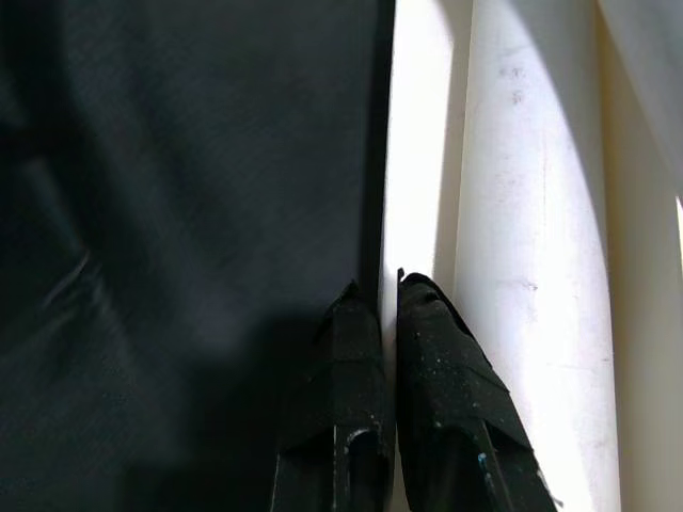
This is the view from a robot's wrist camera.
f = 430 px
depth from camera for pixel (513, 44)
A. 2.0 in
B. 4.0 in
B.

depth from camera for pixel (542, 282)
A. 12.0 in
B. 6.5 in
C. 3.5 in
C.

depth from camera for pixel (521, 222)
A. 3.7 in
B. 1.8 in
A.

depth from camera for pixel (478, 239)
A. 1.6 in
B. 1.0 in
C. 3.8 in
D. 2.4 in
C.

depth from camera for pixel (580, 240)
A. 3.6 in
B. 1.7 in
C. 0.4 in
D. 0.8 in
A.

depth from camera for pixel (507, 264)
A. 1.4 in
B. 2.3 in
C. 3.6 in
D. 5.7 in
C.

